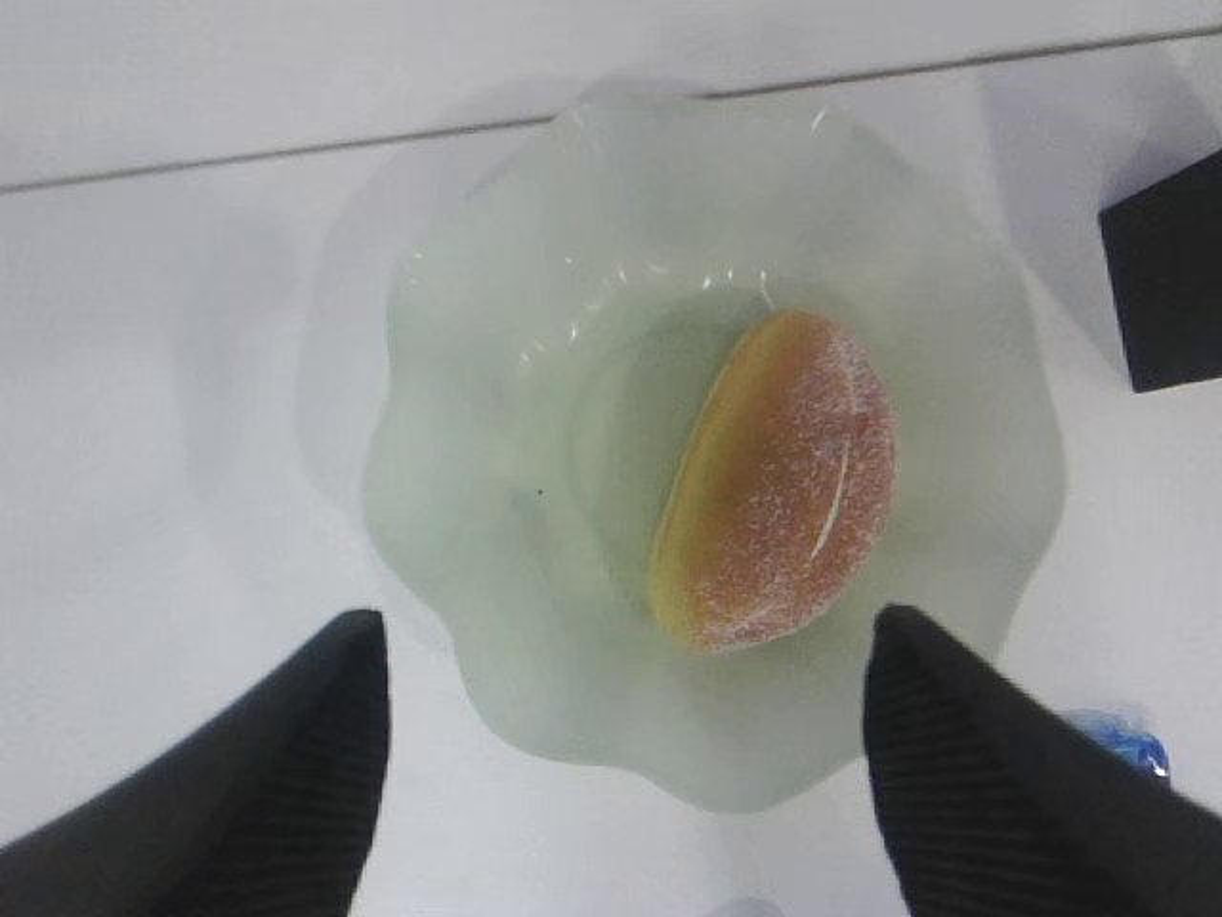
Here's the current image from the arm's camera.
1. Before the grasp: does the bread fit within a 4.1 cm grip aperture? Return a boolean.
false
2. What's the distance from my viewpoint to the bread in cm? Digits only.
27.2
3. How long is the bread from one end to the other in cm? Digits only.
10.9
